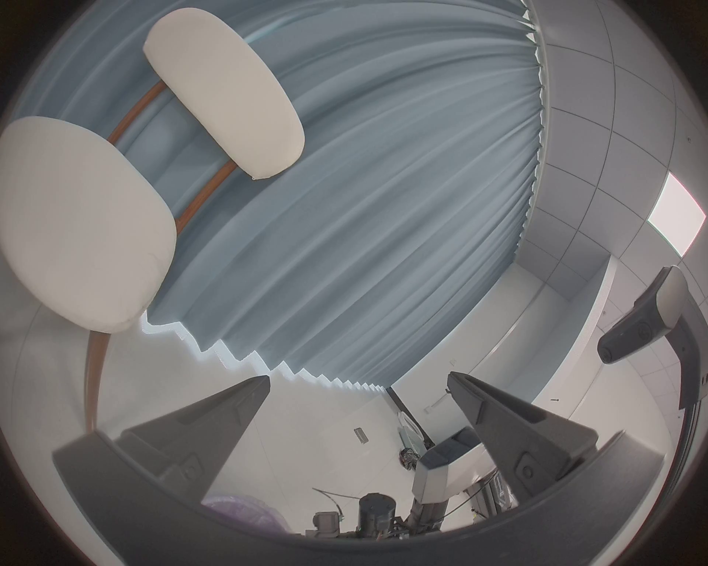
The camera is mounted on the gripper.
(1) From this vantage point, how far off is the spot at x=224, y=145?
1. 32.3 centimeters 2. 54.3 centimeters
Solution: 1.
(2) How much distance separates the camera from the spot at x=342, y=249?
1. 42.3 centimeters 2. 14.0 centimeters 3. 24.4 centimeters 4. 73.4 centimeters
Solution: 4.
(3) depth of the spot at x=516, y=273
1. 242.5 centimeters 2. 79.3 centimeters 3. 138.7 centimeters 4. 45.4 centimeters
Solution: 1.
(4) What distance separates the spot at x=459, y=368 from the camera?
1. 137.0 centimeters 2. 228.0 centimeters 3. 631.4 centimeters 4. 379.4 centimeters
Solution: 2.
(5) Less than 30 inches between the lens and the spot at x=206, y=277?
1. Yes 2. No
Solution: 1.
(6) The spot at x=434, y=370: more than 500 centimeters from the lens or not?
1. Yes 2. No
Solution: 2.
